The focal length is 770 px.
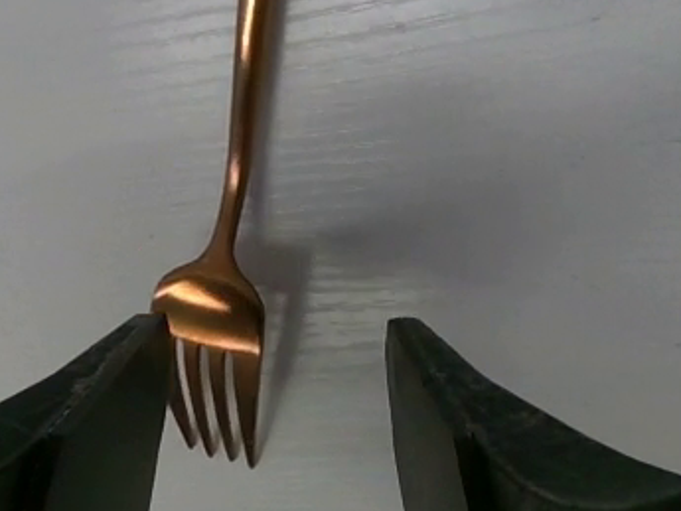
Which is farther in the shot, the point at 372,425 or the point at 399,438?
the point at 372,425

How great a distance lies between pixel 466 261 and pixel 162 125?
73 mm

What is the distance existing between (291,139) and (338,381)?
58 mm

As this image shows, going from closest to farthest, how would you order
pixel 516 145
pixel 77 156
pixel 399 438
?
pixel 399 438
pixel 516 145
pixel 77 156

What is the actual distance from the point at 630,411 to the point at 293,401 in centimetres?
7.6

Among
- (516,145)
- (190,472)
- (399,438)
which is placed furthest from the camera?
(190,472)

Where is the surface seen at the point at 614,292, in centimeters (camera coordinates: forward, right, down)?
(15.7, 5.5, 0.7)

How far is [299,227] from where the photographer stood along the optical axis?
171 millimetres

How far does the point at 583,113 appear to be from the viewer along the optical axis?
14.7 centimetres

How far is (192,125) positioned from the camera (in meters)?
0.169

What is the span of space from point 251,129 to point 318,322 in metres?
0.047

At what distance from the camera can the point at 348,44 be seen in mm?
154

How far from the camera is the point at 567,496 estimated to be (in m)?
0.062

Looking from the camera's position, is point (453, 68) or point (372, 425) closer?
point (453, 68)

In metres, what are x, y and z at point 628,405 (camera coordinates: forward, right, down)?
(0.165, 0.060, 0.031)

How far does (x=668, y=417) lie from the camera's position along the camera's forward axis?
0.536ft

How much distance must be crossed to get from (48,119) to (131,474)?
98 millimetres

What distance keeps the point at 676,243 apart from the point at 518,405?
71 millimetres

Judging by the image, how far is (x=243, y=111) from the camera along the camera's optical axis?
0.160m

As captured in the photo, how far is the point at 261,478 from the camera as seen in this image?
7.81 inches

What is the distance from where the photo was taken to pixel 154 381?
13.6cm

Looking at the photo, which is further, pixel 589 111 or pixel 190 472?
pixel 190 472

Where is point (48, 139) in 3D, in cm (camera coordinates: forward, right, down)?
(18.1, -7.0, -2.8)
